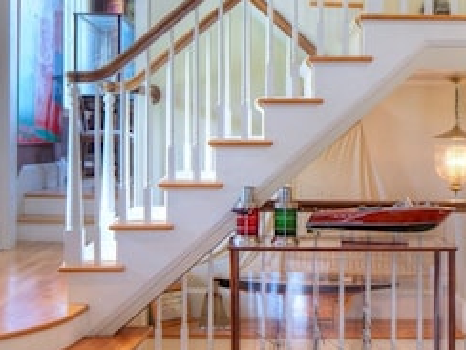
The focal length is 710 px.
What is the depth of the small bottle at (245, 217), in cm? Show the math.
Opposite edges: (246, 185), (248, 242)
Real span: about 26.6 cm
Span in the image = sqrt((248 - 246)^2 + (242 - 185)^2) = 57 px
Distance = focal length * real span / span in the image = 710 * 26.6 / 57 = 331.3 cm
